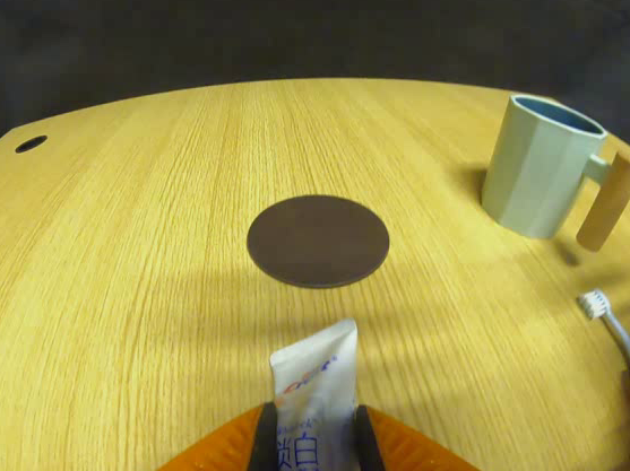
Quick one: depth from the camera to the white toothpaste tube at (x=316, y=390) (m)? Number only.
0.128

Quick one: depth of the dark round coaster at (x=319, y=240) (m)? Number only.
0.237

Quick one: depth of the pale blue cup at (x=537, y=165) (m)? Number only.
0.196

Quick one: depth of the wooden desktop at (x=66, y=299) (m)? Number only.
0.199

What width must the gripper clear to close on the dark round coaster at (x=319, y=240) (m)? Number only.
0.095

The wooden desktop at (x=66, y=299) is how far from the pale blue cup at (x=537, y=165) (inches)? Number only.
12.9

